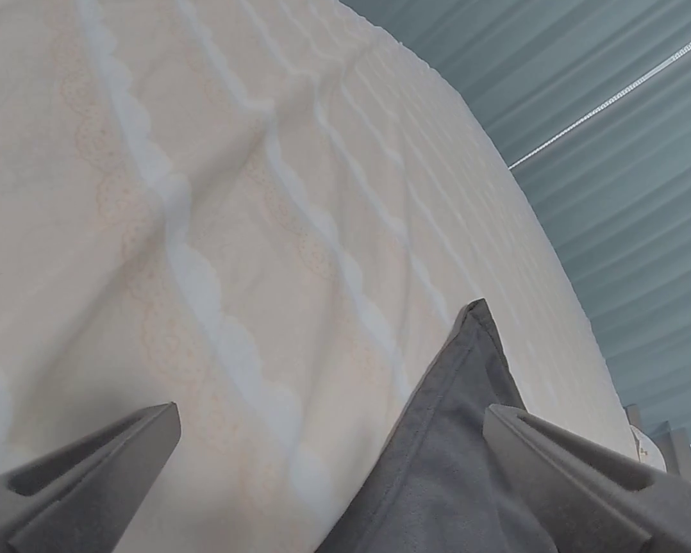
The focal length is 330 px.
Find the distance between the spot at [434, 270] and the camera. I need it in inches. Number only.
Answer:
9.8
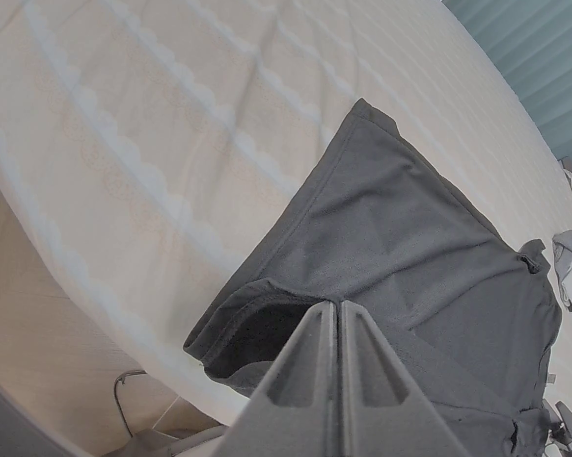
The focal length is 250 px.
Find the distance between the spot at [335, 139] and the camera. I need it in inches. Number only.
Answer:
9.2
